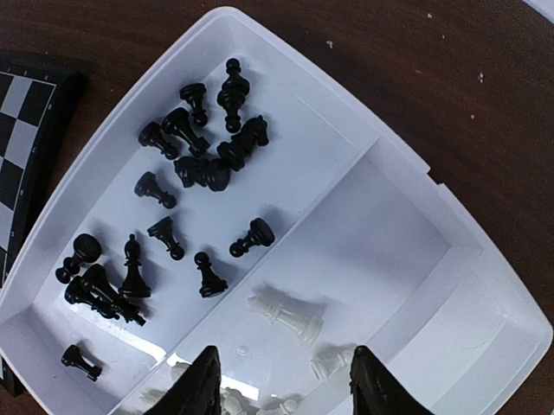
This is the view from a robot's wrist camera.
To grasp the white tray at (485, 285), the jaws have to slide right.
The approach depth from the fingertips to the white tray at (485, 285) is about 5.4 cm.
